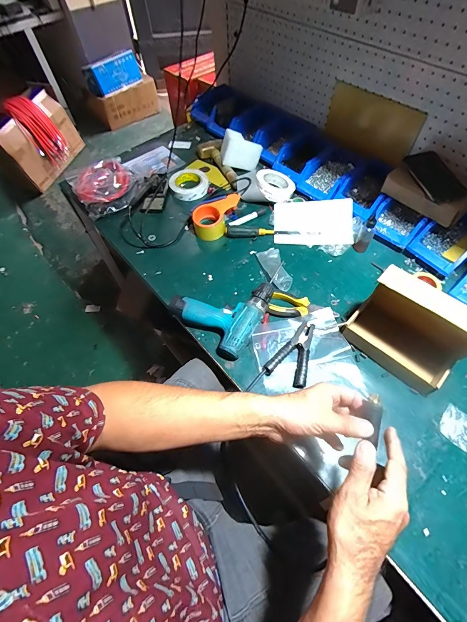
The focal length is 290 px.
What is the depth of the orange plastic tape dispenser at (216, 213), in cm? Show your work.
Endpoints: (191, 217), (240, 199)
Physical size ≈ 14.4 cm
Size in pixels = √((240 - 191)² + (217 - 199)²) = 52 px
Distance from the camera = focal length · physical size / size in pixels = 290 · 14.4 / 52 = 80.3 cm
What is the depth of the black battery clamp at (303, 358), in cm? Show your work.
Endpoints: (313, 324), (265, 375)
Physical size ≈ 14.5 cm
Size in pixels = √((313 - 265)² + (375 - 324)²) = 70 px
Distance from the camera = focal length · physical size / size in pixels = 290 · 14.5 / 70 = 60.1 cm
